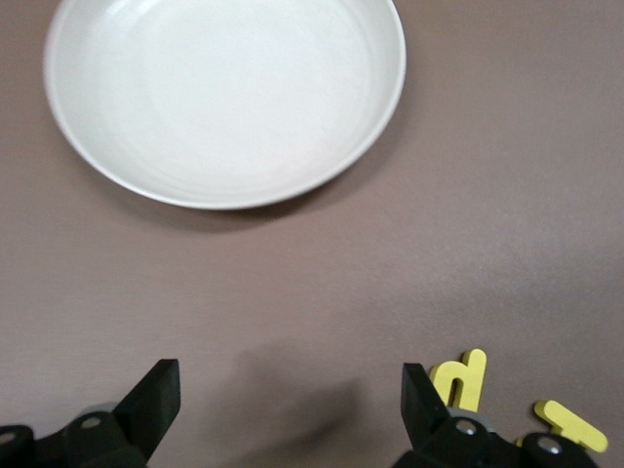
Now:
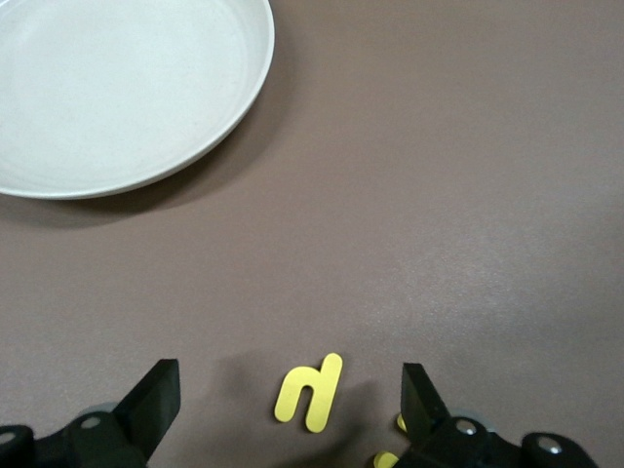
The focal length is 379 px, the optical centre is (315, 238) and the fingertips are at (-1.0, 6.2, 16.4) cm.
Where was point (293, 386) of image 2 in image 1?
[443, 378]
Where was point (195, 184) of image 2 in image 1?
[330, 189]
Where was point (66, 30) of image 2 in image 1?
[188, 35]
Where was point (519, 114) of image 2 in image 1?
out of view
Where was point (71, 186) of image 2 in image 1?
[218, 193]
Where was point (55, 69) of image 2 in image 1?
[183, 75]
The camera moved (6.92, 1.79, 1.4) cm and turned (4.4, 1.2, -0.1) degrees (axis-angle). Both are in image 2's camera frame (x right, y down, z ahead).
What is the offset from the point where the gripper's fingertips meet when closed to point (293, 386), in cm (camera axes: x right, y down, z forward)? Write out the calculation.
Same point in image 1: (443, 378)
Lens distortion: small
Without the rotation = (443, 378) rotated by (-4.4, -1.2, 0.1) degrees = (438, 411)
Disparity in x = 438 − 293 = 145 px
Pixels from centre = 438 − 315 = 123 px
Depth = (focal length × move right − pixels from centre × move ahead) ÷ disparity = (379 × 6.92 − 123 × 1.4) ÷ 145 = (2622.68 − 172.2) ÷ 145 = 2450.48 ÷ 145 = 16.9 cm
Right of the camera = (x − centre x) × depth ÷ focal length = (293 − 315) × 16.9 ÷ 379 = -1.0 cm
Down from the camera = (y − centre y) × depth ÷ focal length = (386 − 238) × 16.9 ÷ 379 = 6.6 cm
Offset = (right, down, depth) − fingertips = (-1.0, 6.6, 16.9) − (-1.0, 6.2, 16.4) = (0.0, 0.4, 0.5) cm
Between the fingers? yes
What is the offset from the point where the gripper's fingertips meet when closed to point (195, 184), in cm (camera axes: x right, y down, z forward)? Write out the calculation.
Same point in image 1: (330, 189)
Lens distortion: small
Without the rotation = (330, 189) rotated by (-4.4, -1.2, 0.1) degrees = (322, 218)
Disparity in x = 322 − 195 = 127 px
Pixels from centre = 322 − 315 = 7 px
Depth = (focal length × move right − pixels from centre × move ahead) ÷ disparity = (379 × 6.92 − 7 × 1.4) ÷ 127 = (2622.68 − 9.8) ÷ 127 = 2612.88 ÷ 127 = 20.6 cm
Right of the camera = (x − centre x) × depth ÷ focal length = (195 − 315) × 20.6 ÷ 379 = -6.5 cm
Down from the camera = (y − centre y) × depth ÷ focal length = (184 − 238) × 20.6 ÷ 379 = -2.9 cm
Offset = (right, down, depth) − fingertips = (-6.5, -2.9, 20.6) − (-1.0, 6.2, 16.4) = (-5.5, -9.1, 4.2) cm
Between the fingers? no
